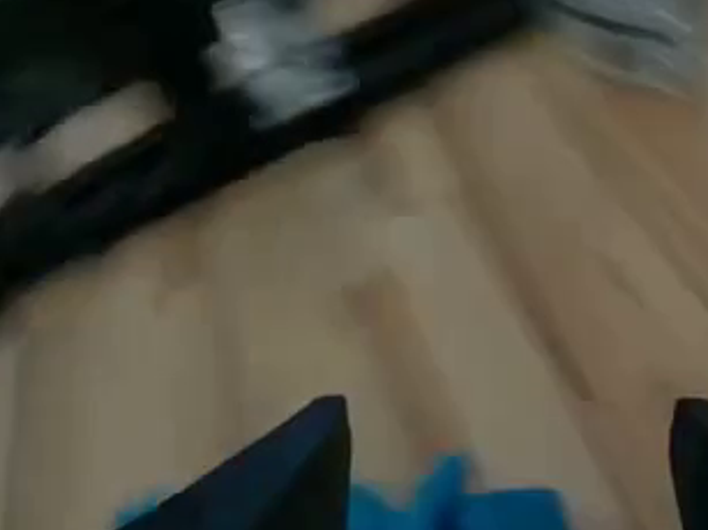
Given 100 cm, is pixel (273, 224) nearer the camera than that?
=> Yes.
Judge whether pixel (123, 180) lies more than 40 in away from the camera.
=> No.
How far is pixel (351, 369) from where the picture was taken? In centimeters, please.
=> Approx. 35.6 cm.
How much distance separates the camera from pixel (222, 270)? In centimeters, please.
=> Approx. 44.1 cm.
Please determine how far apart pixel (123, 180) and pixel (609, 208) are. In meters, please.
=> Approx. 0.307 m.
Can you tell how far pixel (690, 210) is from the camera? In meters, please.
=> Approx. 0.337 m.
